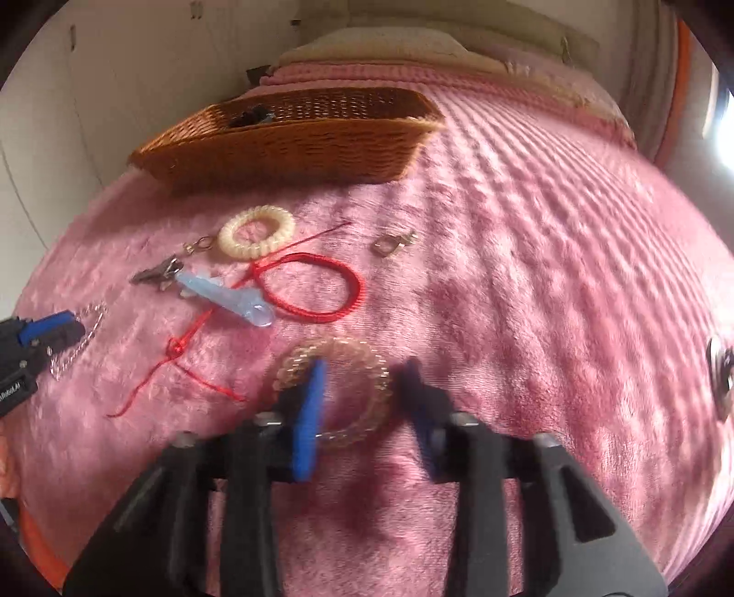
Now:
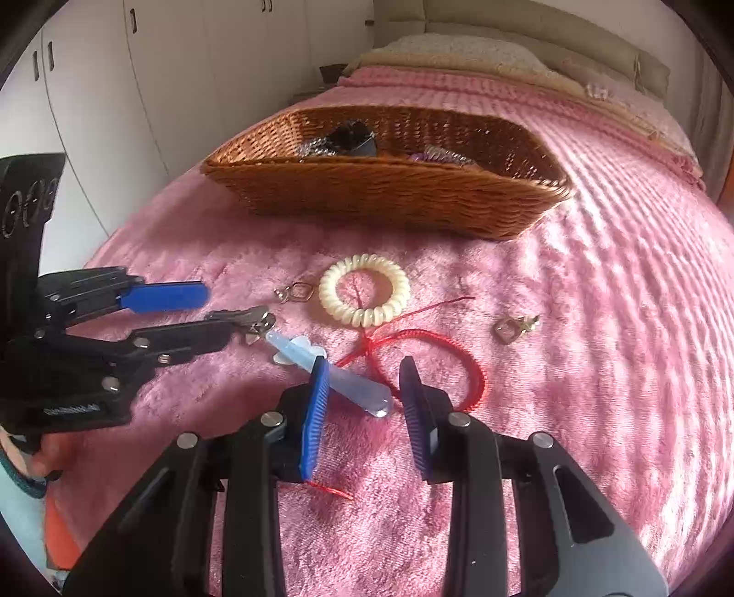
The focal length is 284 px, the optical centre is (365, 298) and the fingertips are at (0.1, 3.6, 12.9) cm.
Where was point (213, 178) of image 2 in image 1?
[136, 166]
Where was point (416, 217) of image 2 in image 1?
[302, 170]
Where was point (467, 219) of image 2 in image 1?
[347, 165]
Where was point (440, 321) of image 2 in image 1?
[321, 246]
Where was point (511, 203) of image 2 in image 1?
[380, 140]
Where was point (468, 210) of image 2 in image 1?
[345, 155]
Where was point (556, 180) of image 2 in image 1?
[422, 115]
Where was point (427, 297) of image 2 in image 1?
[311, 231]
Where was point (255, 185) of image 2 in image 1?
[169, 165]
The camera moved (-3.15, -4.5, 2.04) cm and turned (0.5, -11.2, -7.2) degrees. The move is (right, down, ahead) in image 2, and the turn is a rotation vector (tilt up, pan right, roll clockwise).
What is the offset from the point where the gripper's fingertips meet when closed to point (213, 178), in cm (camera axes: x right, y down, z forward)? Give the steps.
In image 1: (136, 166)
Lens distortion: too large to triangulate
Estimated depth ≈ 19.2 cm
Right of the camera ≈ -12.5 cm
Down from the camera ≈ -9.7 cm
From the fingertips = (right, down, depth) − fingertips = (-12.5, -9.7, 19.2) − (0.1, 3.6, 12.9) = (-12.6, -13.3, 6.3) cm
Would the fingertips close on that exact spot? no
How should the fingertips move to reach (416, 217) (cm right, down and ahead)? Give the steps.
In image 1: (302, 170)
Lens distortion: too large to triangulate
Estimated depth ≈ 19.6 cm
Right of the camera ≈ 3.6 cm
Down from the camera ≈ -5.8 cm
From the fingertips = (right, down, depth) − fingertips = (3.6, -5.8, 19.6) − (0.1, 3.6, 12.9) = (3.5, -9.4, 6.7) cm
Would the fingertips close on that exact spot? no
